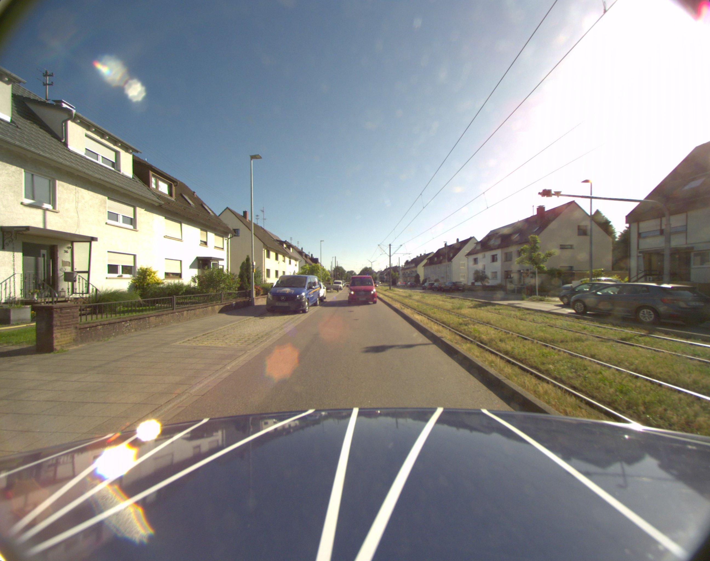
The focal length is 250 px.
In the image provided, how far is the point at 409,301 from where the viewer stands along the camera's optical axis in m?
18.8

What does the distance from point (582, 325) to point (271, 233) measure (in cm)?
4766

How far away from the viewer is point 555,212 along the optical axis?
109ft

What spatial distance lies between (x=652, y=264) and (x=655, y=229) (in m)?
2.71

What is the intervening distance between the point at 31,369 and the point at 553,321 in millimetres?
14618

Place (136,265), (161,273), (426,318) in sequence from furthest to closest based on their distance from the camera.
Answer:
(161,273) > (136,265) > (426,318)

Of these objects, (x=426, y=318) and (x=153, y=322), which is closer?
(x=153, y=322)

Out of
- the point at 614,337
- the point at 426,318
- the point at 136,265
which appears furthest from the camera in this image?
the point at 136,265

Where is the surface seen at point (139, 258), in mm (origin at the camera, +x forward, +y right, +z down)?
(13859, -12090, -1379)

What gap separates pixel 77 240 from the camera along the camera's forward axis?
9.89 meters

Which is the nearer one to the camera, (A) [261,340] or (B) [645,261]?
(A) [261,340]

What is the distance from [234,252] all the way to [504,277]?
128 ft

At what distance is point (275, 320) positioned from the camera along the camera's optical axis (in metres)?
10.5

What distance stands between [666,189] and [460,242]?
149 feet

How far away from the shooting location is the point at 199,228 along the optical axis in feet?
62.9

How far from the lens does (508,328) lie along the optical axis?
857 cm

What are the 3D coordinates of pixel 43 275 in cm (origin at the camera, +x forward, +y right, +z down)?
(970, -1219, -28)

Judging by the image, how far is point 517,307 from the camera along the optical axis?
1589cm

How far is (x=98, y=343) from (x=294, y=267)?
144ft

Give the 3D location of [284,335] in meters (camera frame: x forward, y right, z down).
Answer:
(7.82, -2.25, 1.64)

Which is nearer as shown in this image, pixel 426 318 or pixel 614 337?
pixel 614 337

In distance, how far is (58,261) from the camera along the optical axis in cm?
1016

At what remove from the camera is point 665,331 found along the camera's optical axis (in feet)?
27.7
